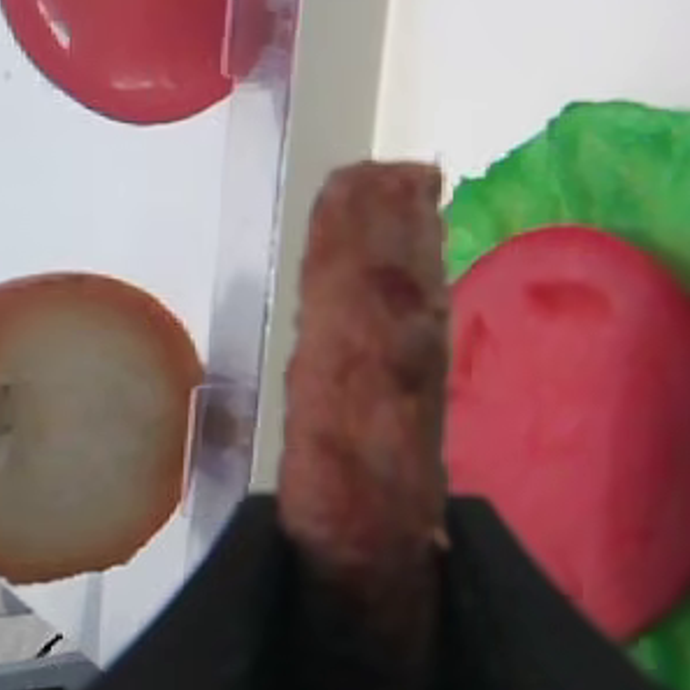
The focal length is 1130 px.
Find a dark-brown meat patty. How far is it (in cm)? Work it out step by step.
Position in the image: (365, 370)
Edges: (296, 544), (447, 544)
Size in pixels = 447 - 296 = 151 px
True size: about 1.4 cm
Depth = focal length * true size / size in pixels = 1130 * 1.4 / 151 = 10.5 cm
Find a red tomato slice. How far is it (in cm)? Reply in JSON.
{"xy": [593, 421], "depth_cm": 21.0}
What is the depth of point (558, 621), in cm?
9.0
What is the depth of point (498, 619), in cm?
9.1
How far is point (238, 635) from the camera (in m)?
0.09
